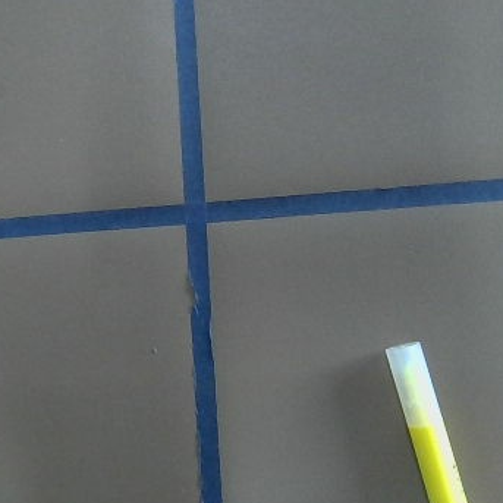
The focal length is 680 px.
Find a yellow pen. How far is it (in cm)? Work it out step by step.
Location: (406, 358)
Edge pixels: (425, 488), (459, 478)
Apparent size = √((459 - 425)² + (488 - 478)²) = 35 px
Physical size ≈ 1.5 cm
Depth = focal length · physical size / apparent size = 680 · 1.5 / 35 = 29.1 cm
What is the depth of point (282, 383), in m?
0.323
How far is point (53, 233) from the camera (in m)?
0.341
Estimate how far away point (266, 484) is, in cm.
32.2
